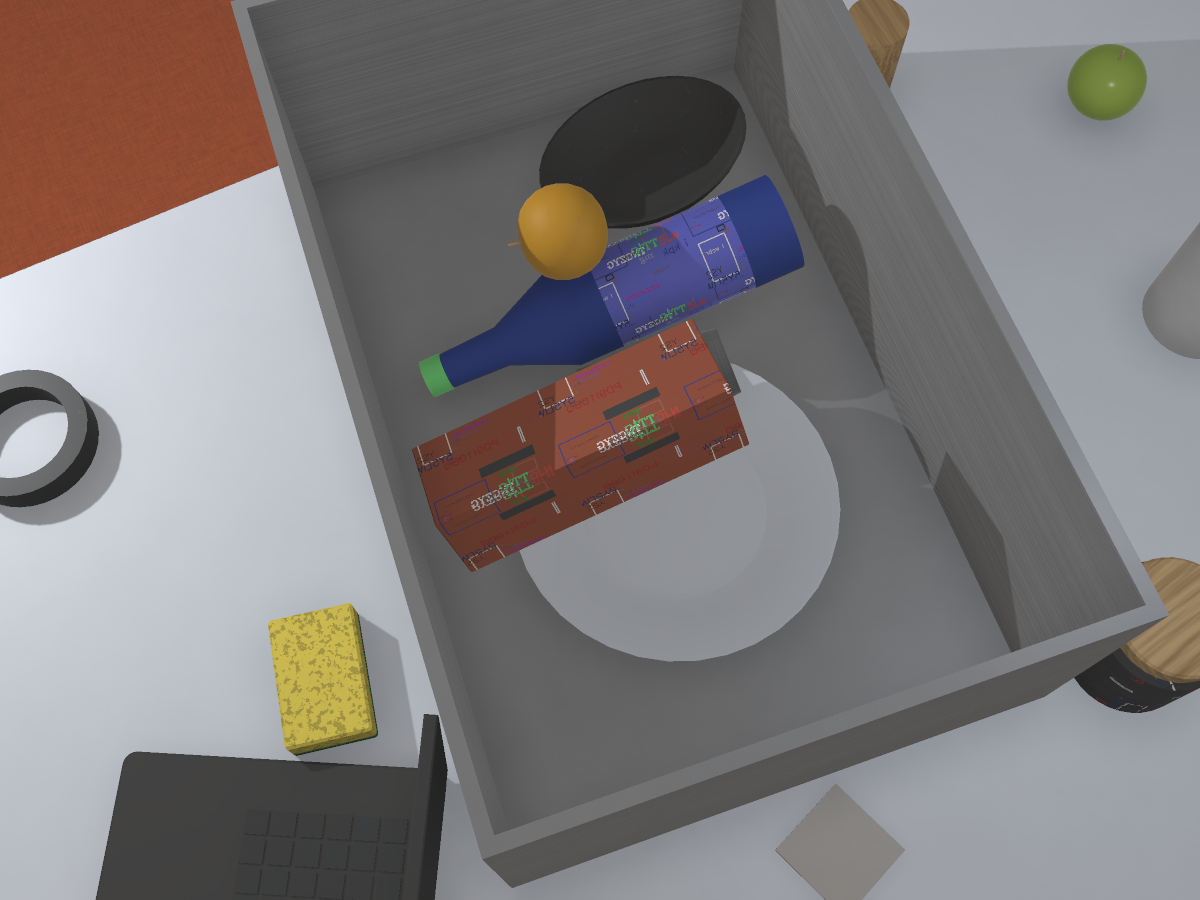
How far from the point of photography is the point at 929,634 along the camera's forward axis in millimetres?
927

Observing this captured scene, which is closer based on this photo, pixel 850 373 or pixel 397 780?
pixel 397 780

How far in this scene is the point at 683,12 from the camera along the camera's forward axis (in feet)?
3.393

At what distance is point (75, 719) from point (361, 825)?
22.6 centimetres

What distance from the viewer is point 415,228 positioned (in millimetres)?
1063

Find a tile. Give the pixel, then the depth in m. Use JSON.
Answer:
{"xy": [840, 848], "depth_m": 0.870}

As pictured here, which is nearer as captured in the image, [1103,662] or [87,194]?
[1103,662]

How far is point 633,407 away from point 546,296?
0.163 meters

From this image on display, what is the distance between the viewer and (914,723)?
774 millimetres

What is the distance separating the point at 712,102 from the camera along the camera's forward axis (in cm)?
104.0

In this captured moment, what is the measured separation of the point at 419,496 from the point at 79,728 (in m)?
0.292

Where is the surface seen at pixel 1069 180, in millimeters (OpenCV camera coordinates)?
(399, -229, 1081)

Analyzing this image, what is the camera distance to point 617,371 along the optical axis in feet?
2.792

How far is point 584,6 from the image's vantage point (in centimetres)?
98.9

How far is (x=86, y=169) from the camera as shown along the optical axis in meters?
2.098

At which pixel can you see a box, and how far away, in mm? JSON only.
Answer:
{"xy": [579, 446], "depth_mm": 825}

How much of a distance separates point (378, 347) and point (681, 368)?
0.972ft

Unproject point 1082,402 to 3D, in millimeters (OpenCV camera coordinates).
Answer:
(379, -37, 1001)

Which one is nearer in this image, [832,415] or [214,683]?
[214,683]
